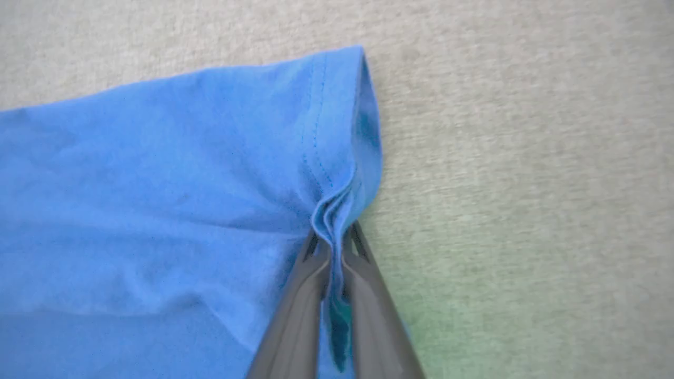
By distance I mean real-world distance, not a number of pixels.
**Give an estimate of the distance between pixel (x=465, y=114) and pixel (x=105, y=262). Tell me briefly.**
Straight line: 6.2 inches.

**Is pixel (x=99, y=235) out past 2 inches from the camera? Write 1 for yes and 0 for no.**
1

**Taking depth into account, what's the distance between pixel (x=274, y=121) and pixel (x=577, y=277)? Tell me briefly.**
~5.1 inches

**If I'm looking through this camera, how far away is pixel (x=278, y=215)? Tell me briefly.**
Depth: 4.1 inches.

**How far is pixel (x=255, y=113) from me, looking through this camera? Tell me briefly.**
Around 4.2 inches.

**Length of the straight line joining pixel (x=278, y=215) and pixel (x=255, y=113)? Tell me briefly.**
It comes to 1.7 inches.

